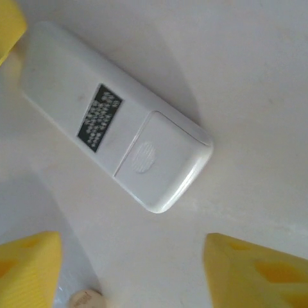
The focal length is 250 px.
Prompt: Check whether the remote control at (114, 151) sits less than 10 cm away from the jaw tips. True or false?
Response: True.

